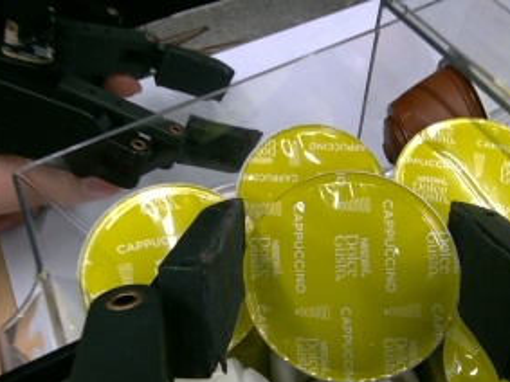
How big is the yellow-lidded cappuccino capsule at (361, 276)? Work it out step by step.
Physical size ~ 4.5 cm
Edges: (245, 276), (458, 276)
Size in the image = 458 - 245 = 213 px
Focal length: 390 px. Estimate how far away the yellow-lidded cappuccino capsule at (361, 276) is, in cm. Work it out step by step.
Distance from the camera = focal length * physical size / size in the image = 390 * 4.5 / 213 = 8.2 cm
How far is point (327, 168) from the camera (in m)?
0.133
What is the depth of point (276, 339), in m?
0.085
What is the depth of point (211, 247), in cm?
7.3
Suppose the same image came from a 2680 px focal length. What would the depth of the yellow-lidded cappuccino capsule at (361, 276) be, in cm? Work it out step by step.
Distance from the camera = focal length * physical size / size in the image = 2680 * 4.5 / 213 = 56.6 cm
